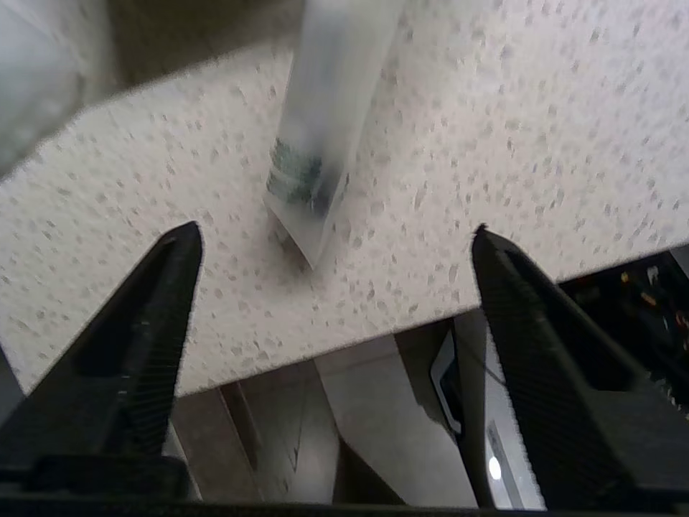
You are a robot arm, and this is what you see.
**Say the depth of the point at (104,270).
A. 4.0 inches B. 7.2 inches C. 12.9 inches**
B

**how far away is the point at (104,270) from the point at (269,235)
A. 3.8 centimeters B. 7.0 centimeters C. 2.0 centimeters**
B

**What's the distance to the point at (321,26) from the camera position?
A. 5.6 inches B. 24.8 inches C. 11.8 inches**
A

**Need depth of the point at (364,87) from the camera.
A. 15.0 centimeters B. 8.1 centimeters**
A

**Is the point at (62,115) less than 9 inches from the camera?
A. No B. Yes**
B

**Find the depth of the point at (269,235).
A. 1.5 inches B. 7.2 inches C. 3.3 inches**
B

